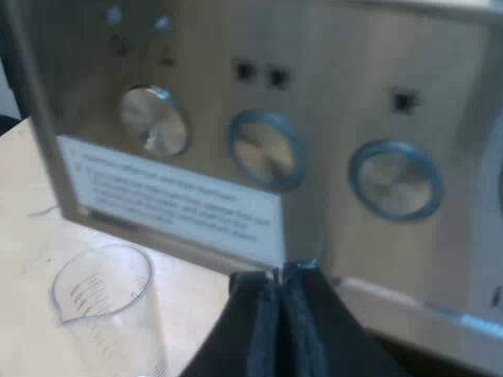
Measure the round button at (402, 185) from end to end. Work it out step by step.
Real size ≈ 2.0 cm
Opposite edges: (362, 146), (430, 213)
Apparent size = √((430 - 362)² + (213 - 146)²) = 95 px
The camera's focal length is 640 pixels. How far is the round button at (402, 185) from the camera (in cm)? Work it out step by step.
Distance = focal length × real size / apparent size = 640 × 2.0 / 95 = 13.5 cm
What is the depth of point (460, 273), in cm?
13.9
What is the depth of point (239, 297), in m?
0.101
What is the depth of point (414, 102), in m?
0.121
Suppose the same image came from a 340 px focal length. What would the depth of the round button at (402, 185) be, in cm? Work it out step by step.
Distance = focal length × real size / apparent size = 340 × 2.0 / 95 = 7.2 cm
